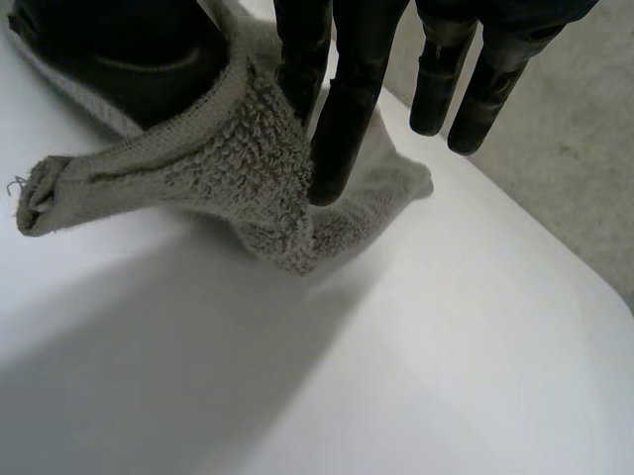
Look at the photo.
Point <587, 22> is at a depth of 0.54 m.
The camera is separated from point <529, 162> by 0.63 m.
Point <567, 193> sits 0.62 m from the camera.
From where the picture was taken, point <453, 184> is about 0.52 m away.
